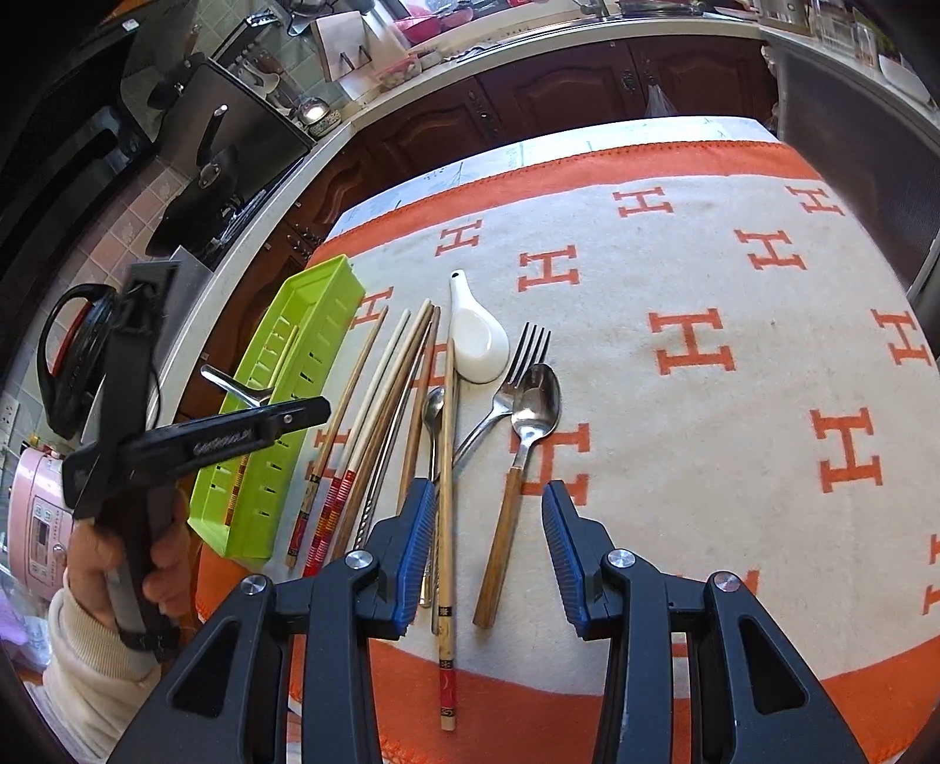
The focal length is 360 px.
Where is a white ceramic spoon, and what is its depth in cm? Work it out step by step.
Location: (481, 343)
Edge pixels: (450, 330), (498, 322)
Size in the image = sqrt((498 - 450)^2 + (330 - 322)^2) = 49 px
Actual size: about 3.3 cm
Depth = focal length * actual size / size in the image = 360 * 3.3 / 49 = 24.2 cm
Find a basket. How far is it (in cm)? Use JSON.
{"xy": [331, 287], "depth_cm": 30.6}
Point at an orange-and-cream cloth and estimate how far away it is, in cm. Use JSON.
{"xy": [742, 362], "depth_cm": 16.5}
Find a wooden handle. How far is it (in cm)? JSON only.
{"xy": [491, 587], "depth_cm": 16.6}
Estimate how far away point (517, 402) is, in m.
0.210
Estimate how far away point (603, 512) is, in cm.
16.7
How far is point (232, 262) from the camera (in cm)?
44.7
